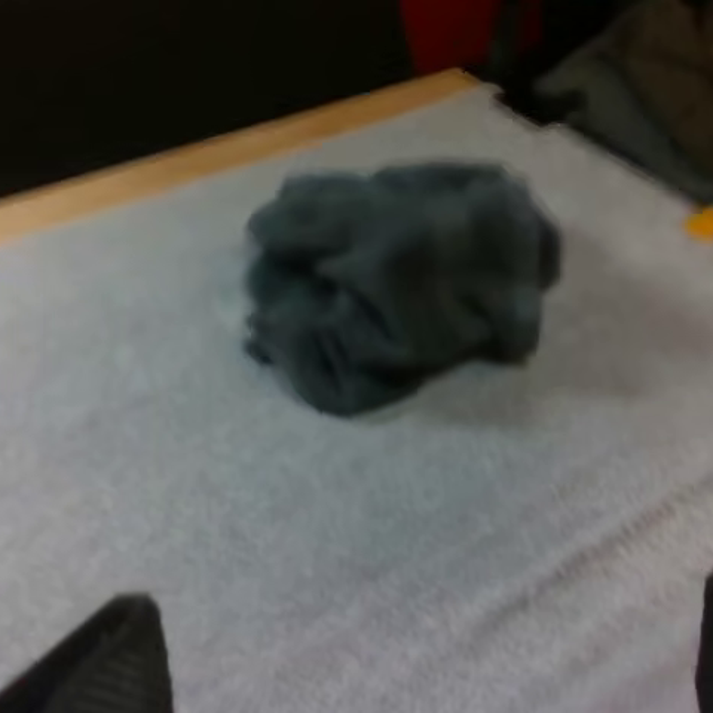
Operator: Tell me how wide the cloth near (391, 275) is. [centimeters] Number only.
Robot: 20.0
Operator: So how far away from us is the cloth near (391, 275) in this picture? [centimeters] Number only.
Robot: 56.1
